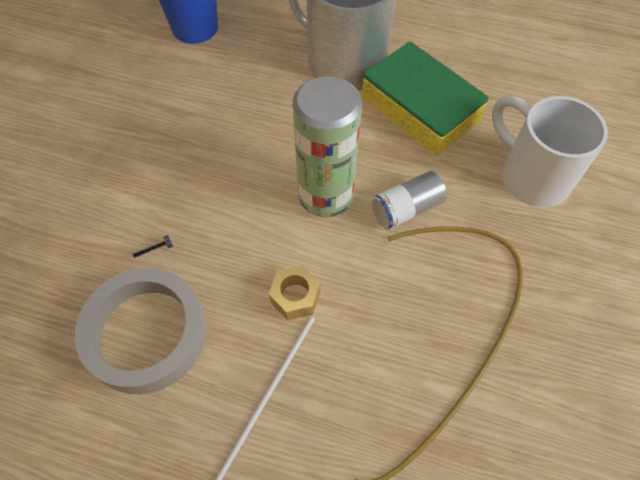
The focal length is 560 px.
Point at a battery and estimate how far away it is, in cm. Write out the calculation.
Position in the image: (409, 199)
Edge pixels: (375, 215), (442, 183)
Apparent size = √((442 − 375)² + (215 − 183)²) = 74 px
Physical size ≈ 6.7 cm
Depth = focal length × physical size / apparent size = 560 × 6.7 / 74 = 50.7 cm
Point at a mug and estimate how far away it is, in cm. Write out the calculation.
Position in the image: (540, 164)
Edge pixels: (548, 206), (550, 97)
Apparent size = √((550 − 548)² + (206 − 97)²) = 109 px
Physical size ≈ 10.0 cm
Depth = focal length × physical size / apparent size = 560 × 10.0 / 109 = 51.4 cm
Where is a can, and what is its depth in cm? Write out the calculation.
Position in the image: (326, 144)
Edge pixels: (295, 147), (357, 147)
Apparent size = 357 − 295 = 62 px
Physical size ≈ 5.0 cm
Depth = focal length × physical size / apparent size = 560 × 5.0 / 62 = 45.2 cm
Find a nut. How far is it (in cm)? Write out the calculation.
Position in the image: (288, 280)
Edge pixels: (289, 268), (300, 317)
Apparent size = √((300 − 289)² + (317 − 268)²) = 50 px
Physical size ≈ 4.3 cm
Depth = focal length × physical size / apparent size = 560 × 4.3 / 50 = 48.2 cm
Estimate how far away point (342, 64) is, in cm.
57.4
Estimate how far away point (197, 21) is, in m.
0.614
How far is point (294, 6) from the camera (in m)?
0.610
